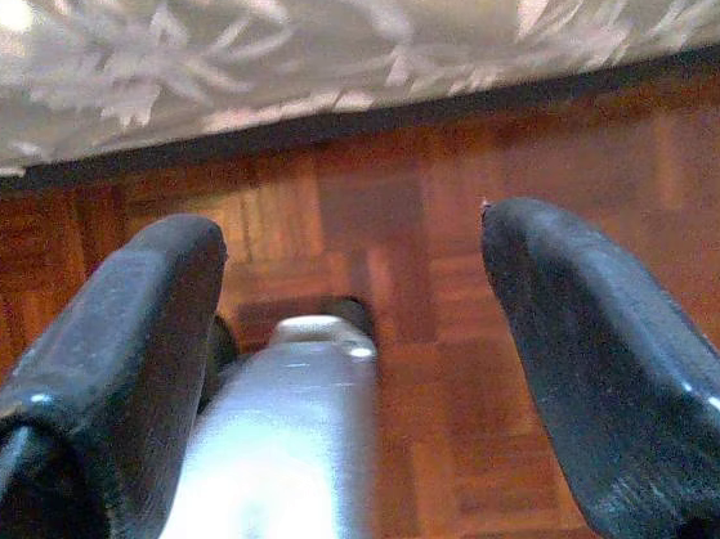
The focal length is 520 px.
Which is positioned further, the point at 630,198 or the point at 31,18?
the point at 630,198

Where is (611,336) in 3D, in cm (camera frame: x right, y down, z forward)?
(3.0, 0.8, 6.3)

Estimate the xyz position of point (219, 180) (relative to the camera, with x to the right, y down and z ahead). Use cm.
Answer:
(-18.6, -11.7, 66.8)

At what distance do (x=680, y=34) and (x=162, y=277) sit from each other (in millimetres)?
507

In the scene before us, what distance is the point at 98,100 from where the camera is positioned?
370mm

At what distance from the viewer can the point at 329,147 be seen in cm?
65.9

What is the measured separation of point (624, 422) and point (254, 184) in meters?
0.643

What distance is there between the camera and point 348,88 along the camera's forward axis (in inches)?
16.25

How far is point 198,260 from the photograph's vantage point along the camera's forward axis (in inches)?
3.27

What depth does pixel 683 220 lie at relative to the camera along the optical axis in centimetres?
66.3

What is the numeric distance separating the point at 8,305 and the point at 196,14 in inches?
23.68

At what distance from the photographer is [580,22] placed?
1.251 ft

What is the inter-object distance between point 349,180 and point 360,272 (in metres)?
0.119

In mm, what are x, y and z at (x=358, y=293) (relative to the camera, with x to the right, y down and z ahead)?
(-4, 32, 677)

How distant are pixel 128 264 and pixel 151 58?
0.308 metres

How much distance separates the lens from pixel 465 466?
68.7 centimetres

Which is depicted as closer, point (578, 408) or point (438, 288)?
point (578, 408)

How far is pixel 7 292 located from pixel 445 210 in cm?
60.9

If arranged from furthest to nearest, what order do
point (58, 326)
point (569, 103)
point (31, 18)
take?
point (569, 103) > point (31, 18) > point (58, 326)

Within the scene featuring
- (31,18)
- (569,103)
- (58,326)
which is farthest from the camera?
(569,103)

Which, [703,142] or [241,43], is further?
[703,142]

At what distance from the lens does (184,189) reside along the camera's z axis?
0.670 m

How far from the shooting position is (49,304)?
0.694 metres
